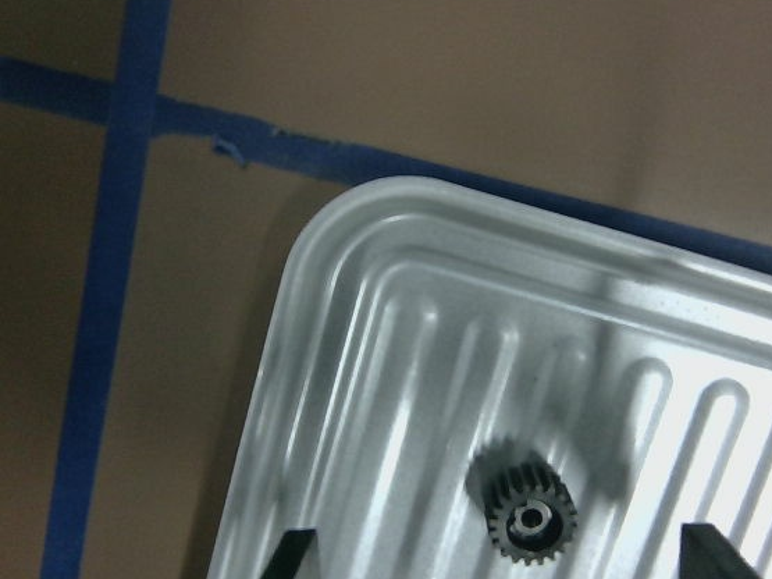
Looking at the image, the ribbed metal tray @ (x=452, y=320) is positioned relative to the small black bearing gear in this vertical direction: up.
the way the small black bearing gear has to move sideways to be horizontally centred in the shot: left.
